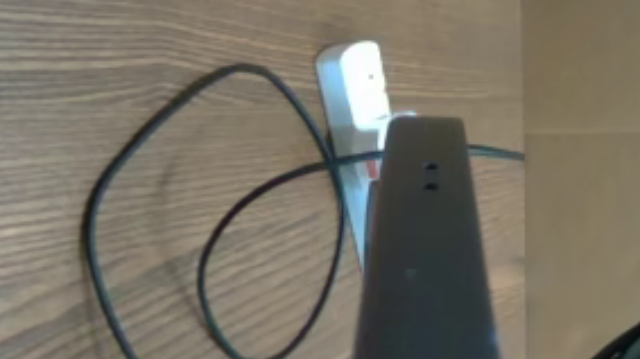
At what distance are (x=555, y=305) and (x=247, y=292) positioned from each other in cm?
62.2

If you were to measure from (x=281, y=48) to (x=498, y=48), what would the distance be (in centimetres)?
44.7

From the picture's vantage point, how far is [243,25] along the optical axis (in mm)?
489

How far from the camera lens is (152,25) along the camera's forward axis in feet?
1.395

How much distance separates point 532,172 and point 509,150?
7.1 centimetres

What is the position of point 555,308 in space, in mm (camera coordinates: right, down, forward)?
(324, 176, 975)

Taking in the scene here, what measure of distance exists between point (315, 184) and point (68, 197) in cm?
21.8

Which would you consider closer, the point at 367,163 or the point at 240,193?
the point at 240,193

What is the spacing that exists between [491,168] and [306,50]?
39.6cm

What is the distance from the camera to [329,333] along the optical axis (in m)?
0.567

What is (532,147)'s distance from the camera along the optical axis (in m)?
0.973

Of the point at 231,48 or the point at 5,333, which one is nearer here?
the point at 5,333

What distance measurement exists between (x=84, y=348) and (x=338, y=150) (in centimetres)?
26.0

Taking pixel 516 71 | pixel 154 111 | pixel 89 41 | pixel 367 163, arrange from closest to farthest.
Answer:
pixel 89 41
pixel 154 111
pixel 367 163
pixel 516 71

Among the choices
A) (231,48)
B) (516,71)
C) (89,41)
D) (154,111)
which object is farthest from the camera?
(516,71)

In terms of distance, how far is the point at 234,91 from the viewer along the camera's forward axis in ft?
1.579

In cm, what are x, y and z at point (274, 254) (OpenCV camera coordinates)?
(-3.0, 5.2, 51.3)

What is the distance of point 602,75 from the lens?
3.034 ft

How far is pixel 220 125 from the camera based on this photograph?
46.9cm

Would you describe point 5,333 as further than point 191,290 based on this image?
No

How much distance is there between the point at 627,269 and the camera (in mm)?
927

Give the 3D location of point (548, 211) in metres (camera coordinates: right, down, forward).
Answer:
(0.308, 0.043, 0.970)

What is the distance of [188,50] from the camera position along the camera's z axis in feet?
1.472
